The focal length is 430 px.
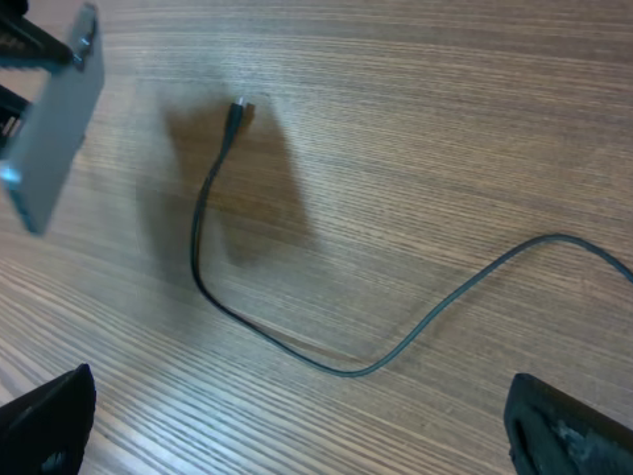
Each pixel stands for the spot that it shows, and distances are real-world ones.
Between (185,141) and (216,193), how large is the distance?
0.061 metres

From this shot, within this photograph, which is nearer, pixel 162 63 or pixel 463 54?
pixel 463 54

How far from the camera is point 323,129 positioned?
1.110 feet

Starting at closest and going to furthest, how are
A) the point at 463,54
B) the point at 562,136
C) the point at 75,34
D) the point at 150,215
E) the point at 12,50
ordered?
1. the point at 12,50
2. the point at 75,34
3. the point at 562,136
4. the point at 463,54
5. the point at 150,215

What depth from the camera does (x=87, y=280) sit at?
41.5 centimetres

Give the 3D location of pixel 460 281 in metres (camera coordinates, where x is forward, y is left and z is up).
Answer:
(0.295, -0.098, -0.030)

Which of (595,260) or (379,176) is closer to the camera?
(595,260)

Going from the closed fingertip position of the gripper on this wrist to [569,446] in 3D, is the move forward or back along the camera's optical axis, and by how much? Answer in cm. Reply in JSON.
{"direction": "back", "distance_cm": 2.0}

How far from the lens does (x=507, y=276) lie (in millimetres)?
285

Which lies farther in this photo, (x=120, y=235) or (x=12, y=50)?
(x=120, y=235)

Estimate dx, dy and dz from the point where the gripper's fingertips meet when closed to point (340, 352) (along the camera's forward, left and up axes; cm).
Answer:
(22.6, -2.2, -5.2)

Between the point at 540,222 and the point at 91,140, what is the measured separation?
0.413 meters

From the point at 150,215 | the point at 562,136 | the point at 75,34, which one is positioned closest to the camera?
the point at 75,34

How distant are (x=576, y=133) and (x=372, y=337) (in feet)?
0.625

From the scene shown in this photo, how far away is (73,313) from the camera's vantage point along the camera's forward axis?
420 mm

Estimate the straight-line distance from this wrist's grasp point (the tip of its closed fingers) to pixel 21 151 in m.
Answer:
0.207

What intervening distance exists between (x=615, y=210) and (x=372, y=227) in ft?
0.497

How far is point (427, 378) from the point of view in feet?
0.977

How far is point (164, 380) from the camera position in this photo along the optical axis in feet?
1.229

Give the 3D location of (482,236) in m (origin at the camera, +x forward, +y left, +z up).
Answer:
(0.293, -0.111, 0.000)

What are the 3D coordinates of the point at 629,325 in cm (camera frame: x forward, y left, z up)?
(26.0, -18.7, -5.2)

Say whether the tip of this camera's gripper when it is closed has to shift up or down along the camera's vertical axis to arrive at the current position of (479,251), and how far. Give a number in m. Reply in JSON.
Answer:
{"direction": "up", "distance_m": 0.025}

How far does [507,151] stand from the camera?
29.1 cm

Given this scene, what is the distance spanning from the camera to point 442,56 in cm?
31.1

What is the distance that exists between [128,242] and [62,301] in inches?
4.12

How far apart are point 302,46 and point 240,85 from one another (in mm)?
63

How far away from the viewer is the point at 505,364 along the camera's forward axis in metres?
0.282
